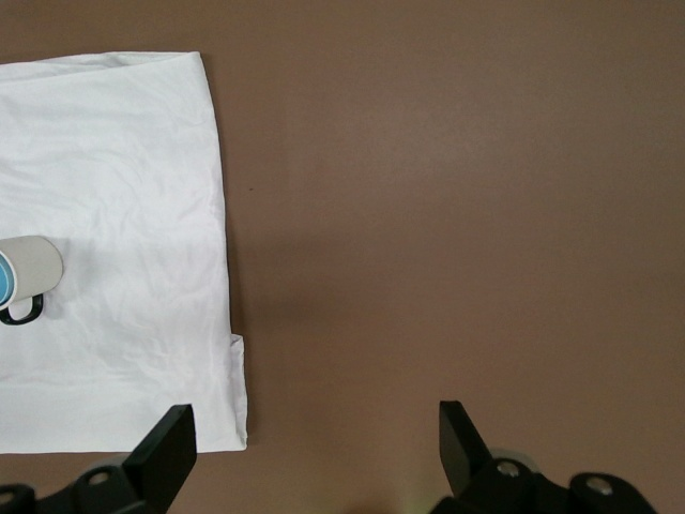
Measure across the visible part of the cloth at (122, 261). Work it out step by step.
Physical span ~ 60.4 cm
Endpoints: (121, 52), (123, 451)
Apparent span = sqrt((123 - 121)**2 + (451 - 52)**2) = 399 px
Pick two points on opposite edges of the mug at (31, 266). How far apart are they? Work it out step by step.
Physical span ~ 12.5 cm
Endpoints: (31, 236), (31, 320)
Apparent span = 320 - 236 = 84 px
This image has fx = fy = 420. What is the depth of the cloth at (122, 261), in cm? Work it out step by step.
Depth = focal length * physical span / apparent span = 420 * 60.4 / 399 = 63.6 cm
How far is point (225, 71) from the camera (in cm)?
57.4
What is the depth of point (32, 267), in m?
0.56
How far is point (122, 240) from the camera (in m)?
0.61
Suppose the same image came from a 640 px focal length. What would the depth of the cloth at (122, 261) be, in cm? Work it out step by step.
Depth = focal length * physical span / apparent span = 640 * 60.4 / 399 = 96.9 cm
